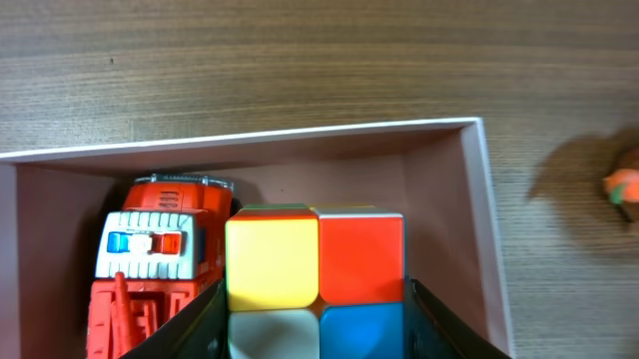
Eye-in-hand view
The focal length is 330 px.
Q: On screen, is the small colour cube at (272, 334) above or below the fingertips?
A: below
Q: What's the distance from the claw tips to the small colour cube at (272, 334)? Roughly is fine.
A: about 2 centimetres
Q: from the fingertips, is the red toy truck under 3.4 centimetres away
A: no
